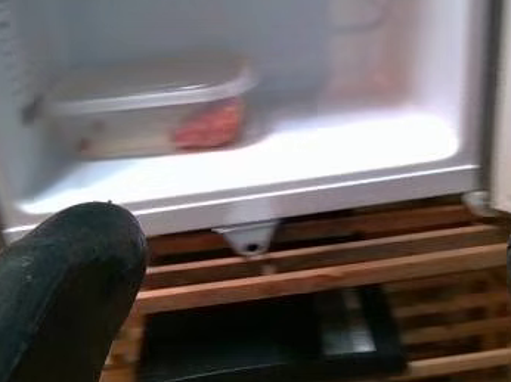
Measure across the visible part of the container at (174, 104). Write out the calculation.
Real size ≈ 17.0 cm
Edge pixels: (50, 118), (244, 97)
Apparent size = √((244 − 50)² + (118 − 97)²) = 195 px
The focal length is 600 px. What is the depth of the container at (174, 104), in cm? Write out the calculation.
Depth = focal length × real size / apparent size = 600 × 17.0 / 195 = 52.3 cm
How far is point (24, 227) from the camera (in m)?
0.468
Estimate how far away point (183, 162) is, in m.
0.526
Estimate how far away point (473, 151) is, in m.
0.475
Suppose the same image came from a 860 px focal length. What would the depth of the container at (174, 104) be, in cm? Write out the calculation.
Depth = focal length × real size / apparent size = 860 × 17.0 / 195 = 75.0 cm
